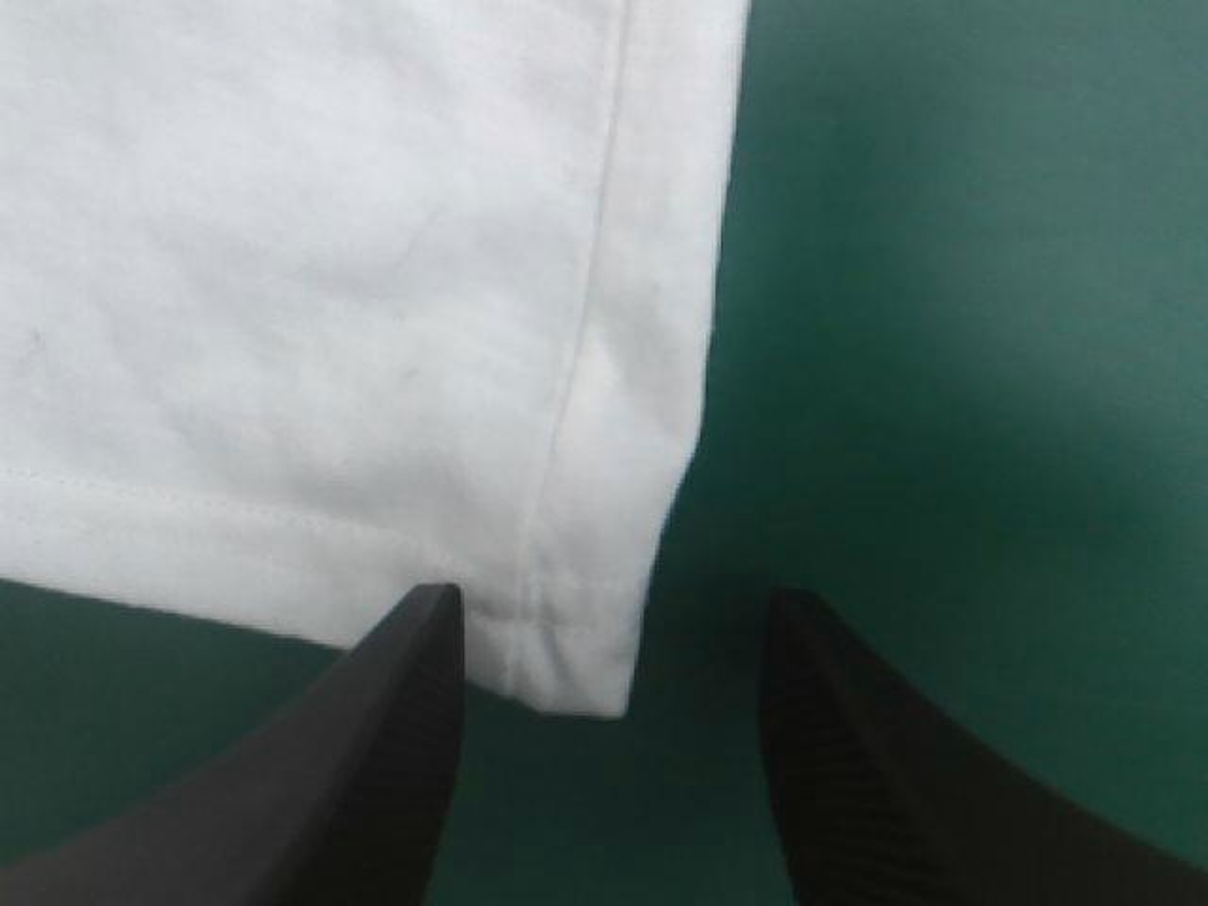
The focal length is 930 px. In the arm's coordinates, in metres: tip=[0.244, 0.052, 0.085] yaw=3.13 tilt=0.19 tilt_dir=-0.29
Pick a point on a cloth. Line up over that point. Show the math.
Cloth: at (359, 268)
Where the gripper would land: (618, 636)
Offset right in the picture ≈ -0.037 m
Offset up in the picture ≈ 0.048 m
Picture right, in the arm's axes = (cos(yaw), sin(yaw)) = (cos(3.13), sin(3.13)) = (-1.000, 0.012)
Picture up, in the arm's axes = (-sin(yaw), cos(yaw)) = (-0.012, -1.000)
Move = offset right × picture right + offset up × picture up = -0.037 × (-1.000, 0.012) + 0.048 × (-0.012, -1.000) = (0.036, -0.048) m
New position = tip + move = (0.244, 0.052) + (0.036, -0.048) = (0.280, 0.004) m
Distance to move = √(0.036² + (-0.048)²) = 0.060 m
Lined up before moving (within 0.02 m)? 0.060 ≥ 0.02, so no
